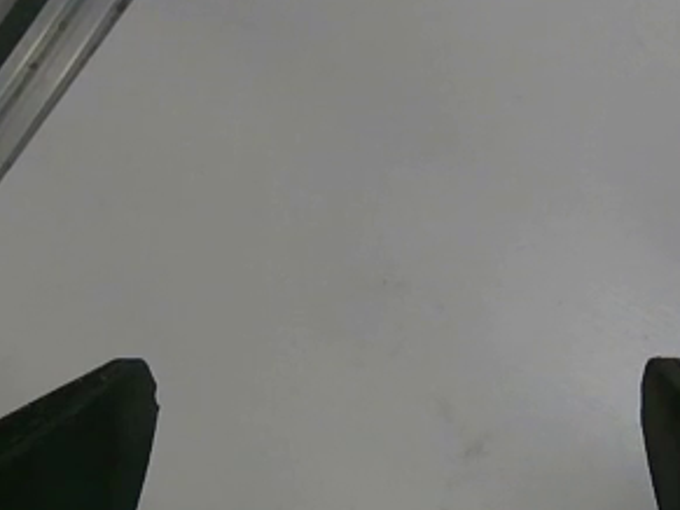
The depth of the spot at pixel x=564, y=260 is 18.6 inches.
The 3D distance between the spot at pixel x=307, y=377 and the spot at pixel x=311, y=92 comes to 6.0 inches.
The range from the camera to the spot at pixel x=368, y=249 is 18.8 inches.
Relative to the camera, the spot at pixel x=332, y=134 sits at a depth of 19.4 inches.
